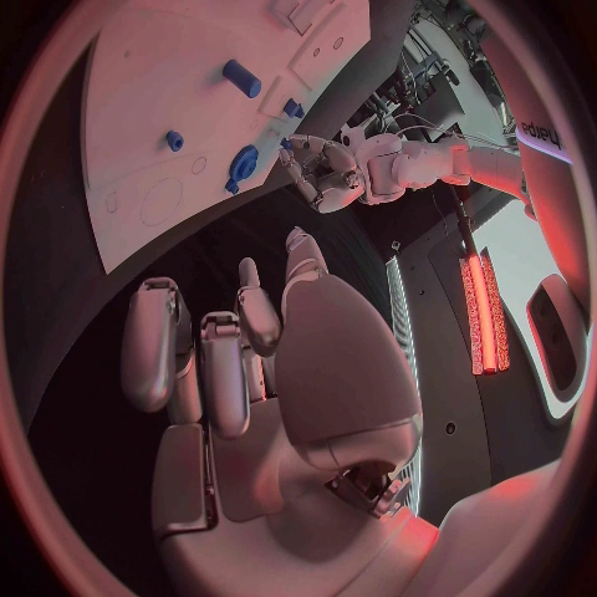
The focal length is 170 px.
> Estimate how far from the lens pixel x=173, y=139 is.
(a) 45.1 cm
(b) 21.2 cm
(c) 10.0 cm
(c) 10.0 cm
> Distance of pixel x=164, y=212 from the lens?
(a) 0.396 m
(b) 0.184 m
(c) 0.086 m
(b) 0.184 m
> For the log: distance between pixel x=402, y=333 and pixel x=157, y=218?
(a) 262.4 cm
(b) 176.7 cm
(a) 262.4 cm
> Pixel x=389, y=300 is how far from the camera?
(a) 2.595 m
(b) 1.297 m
(a) 2.595 m
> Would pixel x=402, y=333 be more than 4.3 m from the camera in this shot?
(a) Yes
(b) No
(b) No
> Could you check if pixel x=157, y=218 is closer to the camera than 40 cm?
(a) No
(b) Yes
(b) Yes
